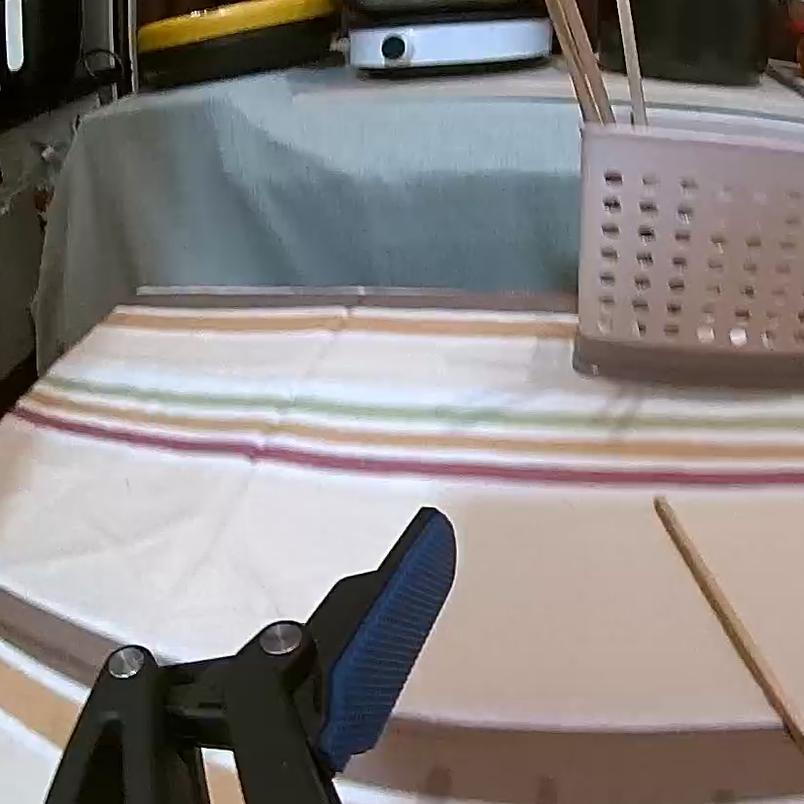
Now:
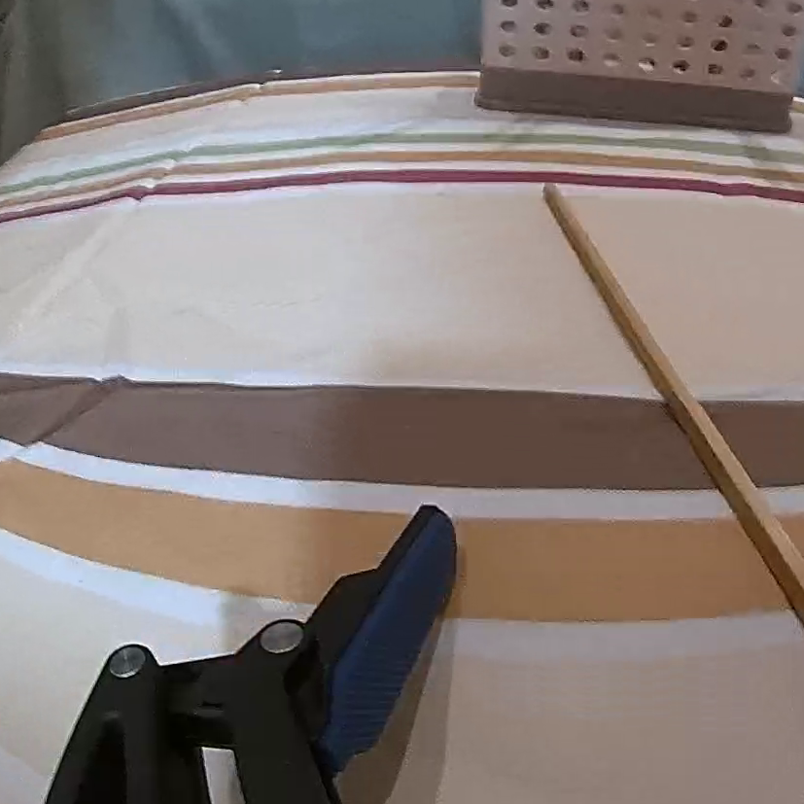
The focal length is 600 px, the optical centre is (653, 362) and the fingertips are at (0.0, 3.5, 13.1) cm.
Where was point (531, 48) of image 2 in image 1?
[629, 322]
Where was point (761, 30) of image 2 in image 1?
out of view
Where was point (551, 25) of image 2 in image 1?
[648, 302]
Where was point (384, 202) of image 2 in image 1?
[506, 508]
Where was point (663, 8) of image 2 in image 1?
[752, 284]
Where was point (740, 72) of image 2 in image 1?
out of view
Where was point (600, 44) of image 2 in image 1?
[693, 319]
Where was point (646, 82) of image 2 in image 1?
[736, 354]
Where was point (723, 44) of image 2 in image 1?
out of view
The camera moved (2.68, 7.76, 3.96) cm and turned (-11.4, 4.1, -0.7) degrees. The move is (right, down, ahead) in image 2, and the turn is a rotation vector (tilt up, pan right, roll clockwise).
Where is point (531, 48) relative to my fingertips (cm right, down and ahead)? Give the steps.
Match in image 1: (629, 322)
Lens distortion: too large to triangulate
Depth ≈ 28.1 cm
Right of the camera ≈ -6.4 cm
Down from the camera ≈ -16.6 cm
From the fingertips = (right, down, depth) − fingertips = (-6.4, -16.6, 28.1) − (0.0, 3.5, 13.1) = (-6.4, -20.1, 15.0) cm
Between the fingers? no
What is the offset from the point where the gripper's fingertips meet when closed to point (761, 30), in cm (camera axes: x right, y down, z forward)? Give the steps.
Match in image 1: out of view, so can't triangulate
Depth ≈ 28.3 cm
Right of the camera ≈ 5.8 cm
Down from the camera ≈ -17.8 cm
From the fingertips = (right, down, depth) − fingertips = (5.8, -17.8, 28.3) − (0.0, 3.5, 13.1) = (5.8, -21.3, 15.2) cm
Between the fingers? no
